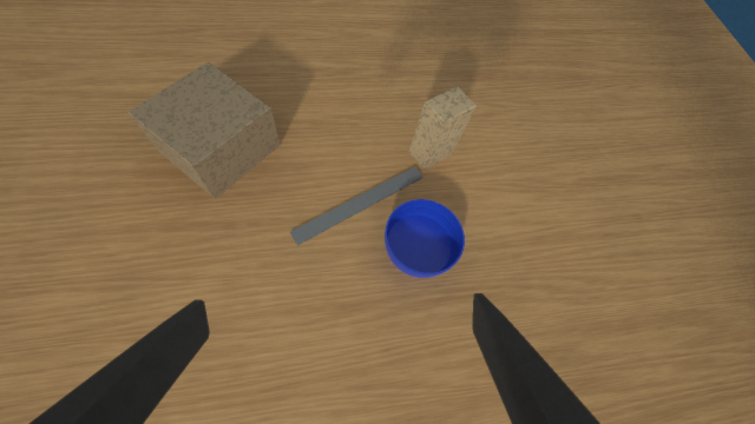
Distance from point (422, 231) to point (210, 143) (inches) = 7.9in
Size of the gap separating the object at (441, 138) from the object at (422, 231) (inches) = 1.9in
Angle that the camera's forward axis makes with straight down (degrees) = 26 degrees
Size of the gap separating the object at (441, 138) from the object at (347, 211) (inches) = 0.3in
